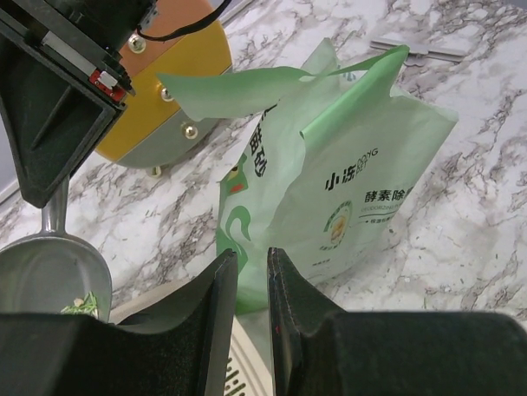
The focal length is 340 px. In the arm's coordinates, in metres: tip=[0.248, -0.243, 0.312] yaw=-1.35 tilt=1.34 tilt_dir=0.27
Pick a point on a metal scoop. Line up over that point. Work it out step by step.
Metal scoop: at (50, 268)
Going straight down, the gripper lands at: (306, 336)
Error right in the image ≈ -0.168 m
Error up in the image ≈ 0.024 m
Image right, in the arm's axes = (cos(yaw), sin(yaw)) = (cos(-1.35), sin(-1.35)) = (0.219, -0.976)
Image up, in the arm's axes = (-sin(yaw), cos(yaw)) = (0.976, 0.219)
Move = error right × image right + error up × image up = -0.168 × (0.219, -0.976) + 0.024 × (0.976, 0.219) = (-0.013, 0.169) m
Goal = tip + move = (0.248, -0.243) + (-0.013, 0.169) = (0.235, -0.074) m
Distance to move = √((-0.013)² + 0.169²) = 0.169 m
Lined up already (within 0.02 m)? 0.169 ≥ 0.02, so no
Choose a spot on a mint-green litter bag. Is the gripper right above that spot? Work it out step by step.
Mint-green litter bag: at (341, 145)
Going straight down, the gripper lands at: (306, 336)
Error right in the image ≈ 0.048 m
Error up in the image ≈ 0.091 m
Image right, in the arm's axes = (cos(yaw), sin(yaw)) = (cos(-1.35), sin(-1.35)) = (0.219, -0.976)
Image up, in the arm's axes = (-sin(yaw), cos(yaw)) = (0.976, 0.219)
Move = error right × image right + error up × image up = 0.048 × (0.219, -0.976) + 0.091 × (0.976, 0.219) = (0.099, -0.027) m
Goal = tip + move = (0.248, -0.243) + (0.099, -0.027) = (0.347, -0.270) m
Distance to move = √(0.099² + (-0.027)²) = 0.103 m
Lined up (within 0.02 m)? 0.103 ≥ 0.02, so no
